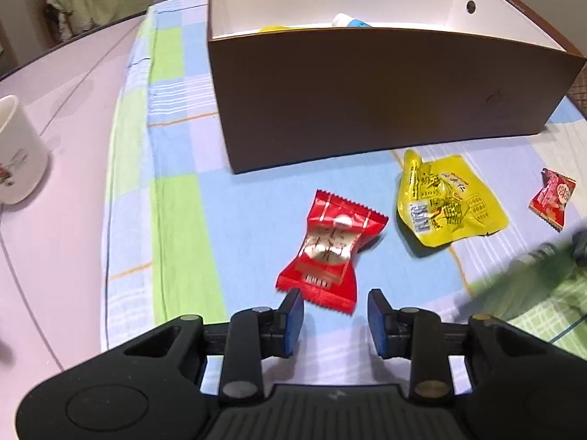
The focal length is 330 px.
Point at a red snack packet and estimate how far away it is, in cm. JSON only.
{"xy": [338, 224], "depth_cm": 21.1}
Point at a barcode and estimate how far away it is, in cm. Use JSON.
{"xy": [417, 208], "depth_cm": 23.4}
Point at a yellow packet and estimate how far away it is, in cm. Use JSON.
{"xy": [444, 203], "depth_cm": 23.7}
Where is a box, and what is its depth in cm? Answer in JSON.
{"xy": [453, 60], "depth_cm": 20.8}
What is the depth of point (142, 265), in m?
0.200
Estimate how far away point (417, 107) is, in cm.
24.5
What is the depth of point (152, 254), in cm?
20.5
